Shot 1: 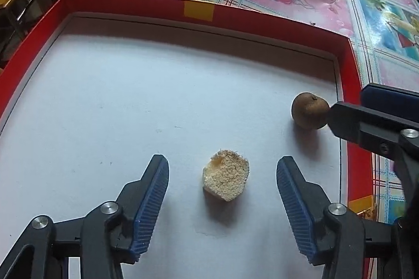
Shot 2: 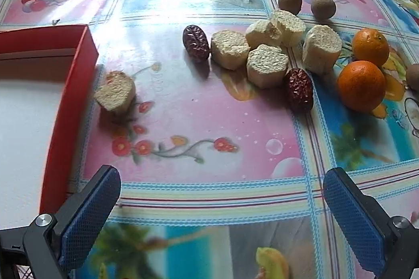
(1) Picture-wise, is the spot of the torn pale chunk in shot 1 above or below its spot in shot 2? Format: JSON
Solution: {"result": "below"}
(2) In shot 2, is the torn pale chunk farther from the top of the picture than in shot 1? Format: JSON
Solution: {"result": "no"}
